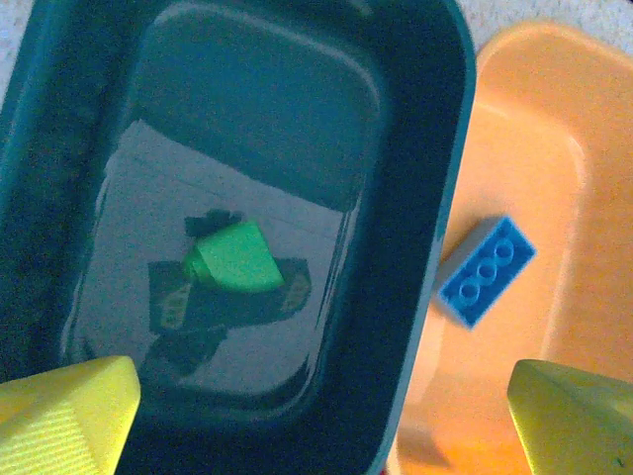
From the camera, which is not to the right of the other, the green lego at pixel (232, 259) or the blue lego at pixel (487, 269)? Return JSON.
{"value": "the green lego"}
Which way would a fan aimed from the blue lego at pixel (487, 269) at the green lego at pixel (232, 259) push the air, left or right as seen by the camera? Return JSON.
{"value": "left"}
